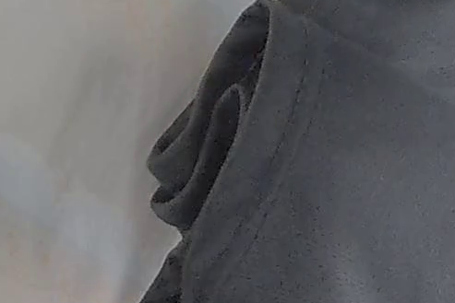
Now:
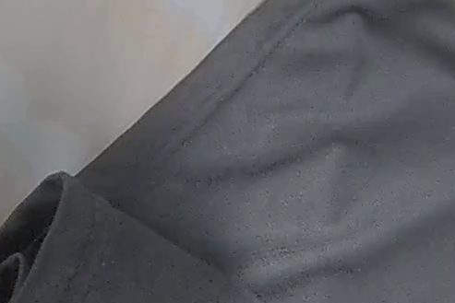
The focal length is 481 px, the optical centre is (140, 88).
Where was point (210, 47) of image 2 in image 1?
out of view
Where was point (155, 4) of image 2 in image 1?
out of view
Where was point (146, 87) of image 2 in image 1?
out of view
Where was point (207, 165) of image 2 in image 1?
out of view
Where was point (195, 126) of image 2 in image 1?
out of view
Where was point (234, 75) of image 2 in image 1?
out of view
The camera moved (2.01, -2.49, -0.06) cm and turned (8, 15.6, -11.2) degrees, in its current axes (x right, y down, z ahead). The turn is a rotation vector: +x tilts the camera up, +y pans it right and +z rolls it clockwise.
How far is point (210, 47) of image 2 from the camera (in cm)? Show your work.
In image 1: out of view, so can't triangulate
Estimated depth ~ 17.4 cm
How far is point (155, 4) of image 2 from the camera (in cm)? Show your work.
In image 1: out of view, so can't triangulate
Estimated depth ~ 16.8 cm
